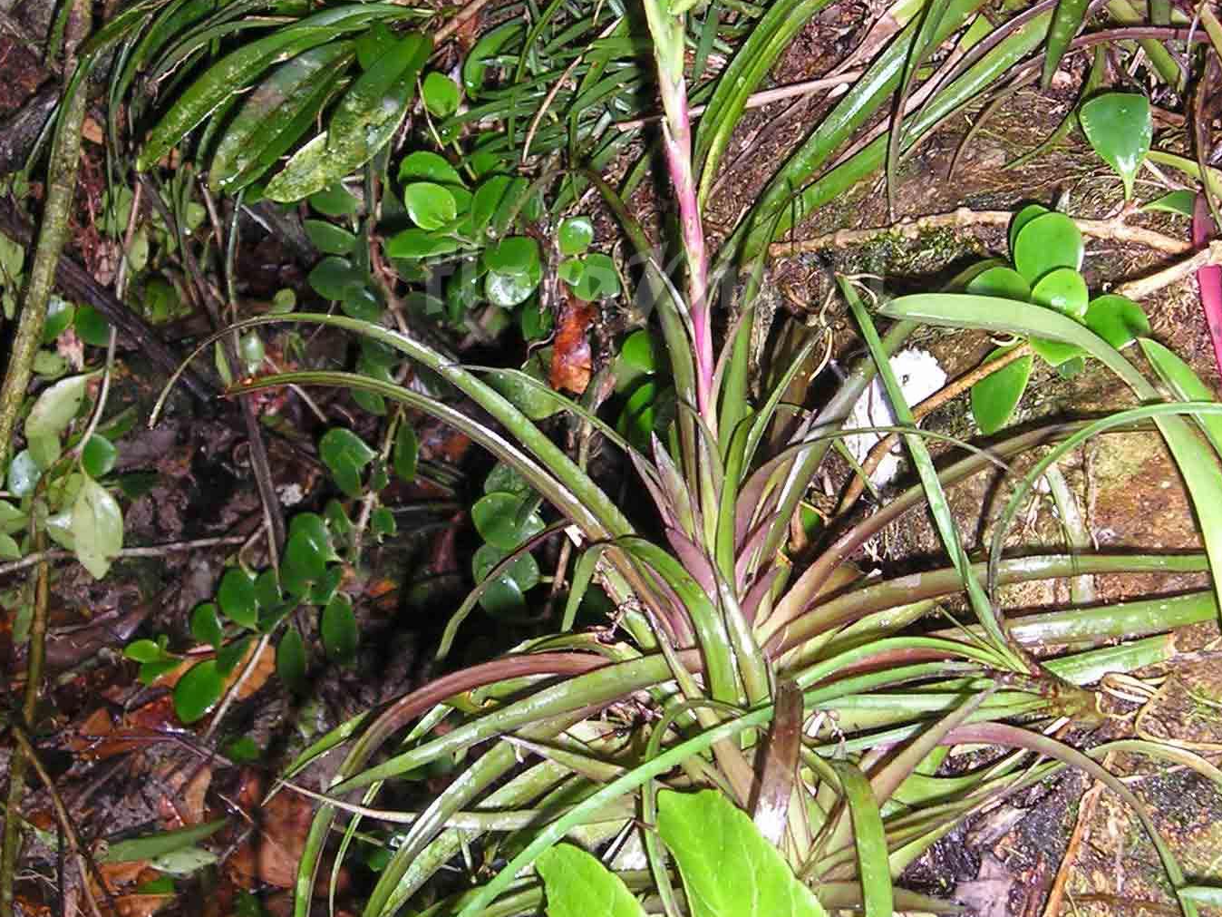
Query: Measure the white lichen patch near column 883, row 413 for me, longest side. I need it in millimeters.
Result: 54 millimeters
Query: How wide is the thin twig near column 973, row 221 where the fingers would close on it? I need it in millimeters.
Result: 6 millimeters
Query: Judging by the image, how wide do you think the rosette of leaves near column 1054, row 290 is? I need it in millimeters.
Result: 61 millimeters
Query: how far is it the rosette of leaves near column 1054, row 290 to the pink stem near column 1217, row 314
I need it in millimeters.
Result: 60 millimeters
Query: Depth to the pink stem near column 1217, row 314, please. I need it in millimeters.
Result: 510 millimeters
